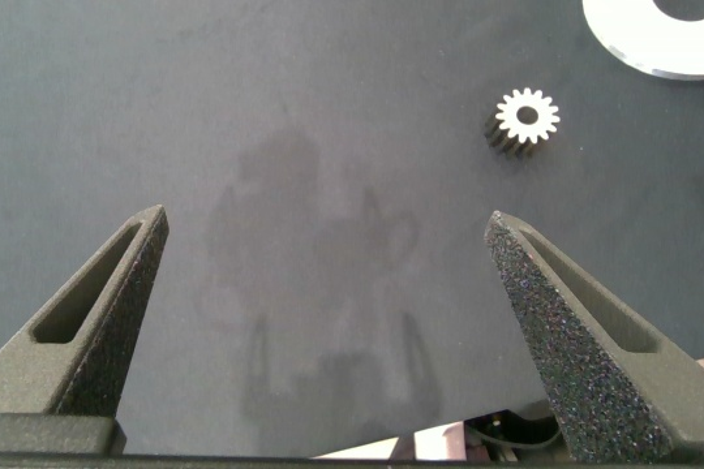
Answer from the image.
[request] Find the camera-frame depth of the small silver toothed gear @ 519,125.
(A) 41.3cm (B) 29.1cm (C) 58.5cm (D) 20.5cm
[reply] (B) 29.1cm
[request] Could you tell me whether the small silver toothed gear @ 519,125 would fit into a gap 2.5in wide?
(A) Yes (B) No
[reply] (A) Yes
